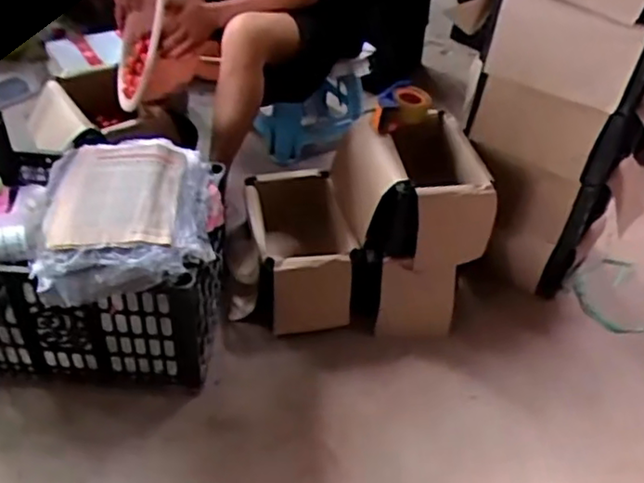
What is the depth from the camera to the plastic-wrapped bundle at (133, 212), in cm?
113.9
